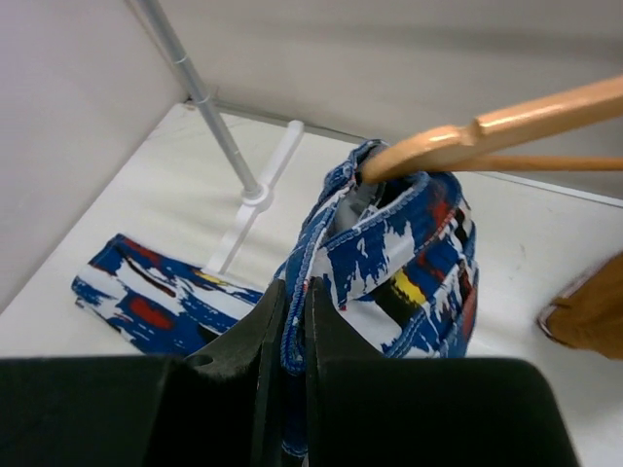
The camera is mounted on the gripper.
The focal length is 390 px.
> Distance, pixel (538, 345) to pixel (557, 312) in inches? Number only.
2.5
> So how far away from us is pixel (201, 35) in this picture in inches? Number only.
30.0
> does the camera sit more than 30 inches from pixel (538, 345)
no
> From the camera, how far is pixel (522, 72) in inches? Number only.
20.0
